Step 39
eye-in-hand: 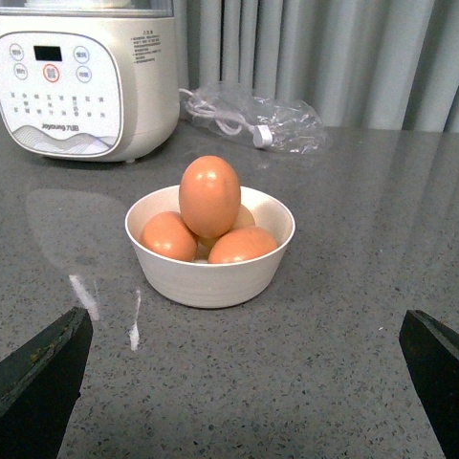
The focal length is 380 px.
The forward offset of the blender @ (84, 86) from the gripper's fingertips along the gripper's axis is 13.8 in.
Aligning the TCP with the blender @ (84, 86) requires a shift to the left.
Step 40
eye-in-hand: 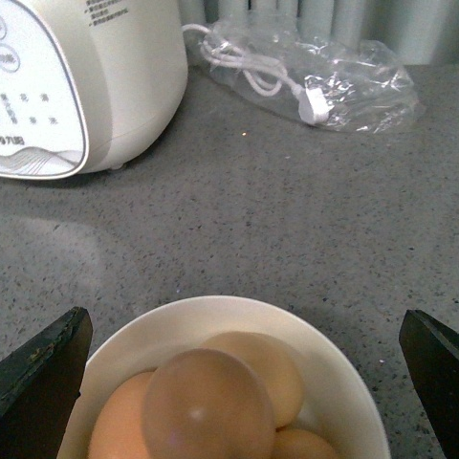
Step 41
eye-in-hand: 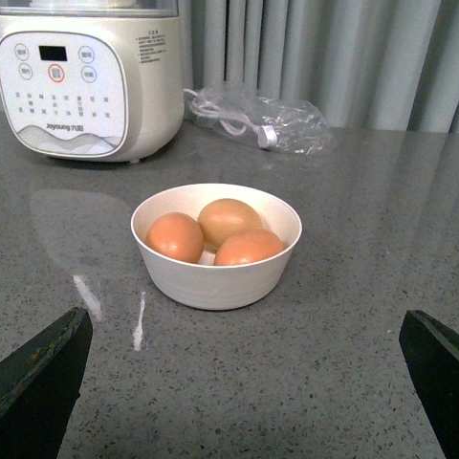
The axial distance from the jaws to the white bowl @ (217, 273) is 4.1 in.
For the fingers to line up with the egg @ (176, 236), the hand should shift 1.2 in left.
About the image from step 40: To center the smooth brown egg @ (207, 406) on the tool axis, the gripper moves 0.3 in left and 0.8 in down.
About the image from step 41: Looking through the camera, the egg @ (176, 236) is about 10.3 in away.
